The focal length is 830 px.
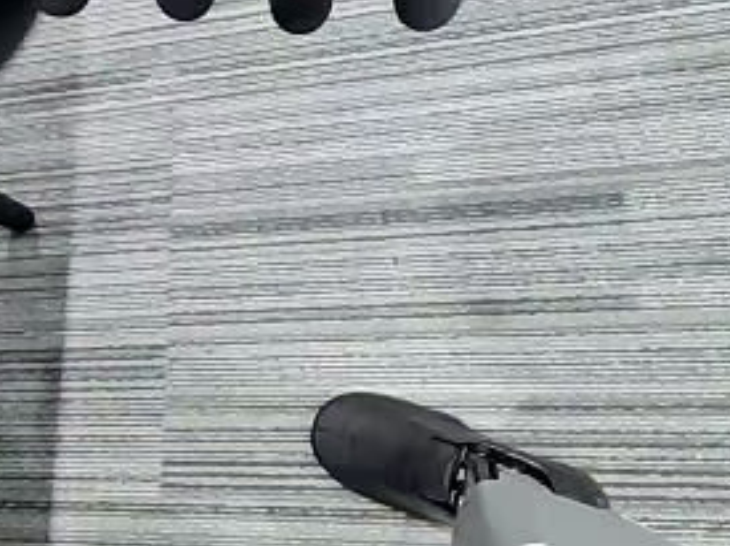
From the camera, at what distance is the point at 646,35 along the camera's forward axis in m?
0.578

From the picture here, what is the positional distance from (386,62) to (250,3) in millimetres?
119

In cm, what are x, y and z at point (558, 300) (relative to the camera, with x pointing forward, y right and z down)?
(55.7, 11.9, 1.6)

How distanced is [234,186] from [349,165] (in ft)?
0.280

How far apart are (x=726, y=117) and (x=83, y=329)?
459 mm

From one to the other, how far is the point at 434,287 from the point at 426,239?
1.29 inches

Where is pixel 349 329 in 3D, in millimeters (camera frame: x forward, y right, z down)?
(572, -13, 38)

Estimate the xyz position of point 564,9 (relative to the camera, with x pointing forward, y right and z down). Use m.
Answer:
(0.588, 0.134, -0.182)

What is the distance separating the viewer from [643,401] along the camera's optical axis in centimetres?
54.1

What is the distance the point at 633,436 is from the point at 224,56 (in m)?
0.381

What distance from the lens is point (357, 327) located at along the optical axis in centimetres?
57.2

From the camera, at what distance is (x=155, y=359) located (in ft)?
1.936

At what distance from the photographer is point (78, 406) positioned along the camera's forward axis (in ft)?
1.948

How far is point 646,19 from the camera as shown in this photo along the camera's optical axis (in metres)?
0.580

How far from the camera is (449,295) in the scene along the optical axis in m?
0.567

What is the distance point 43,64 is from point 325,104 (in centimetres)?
24.6

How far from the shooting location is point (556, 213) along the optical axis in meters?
0.566

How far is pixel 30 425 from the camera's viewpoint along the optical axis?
0.597m
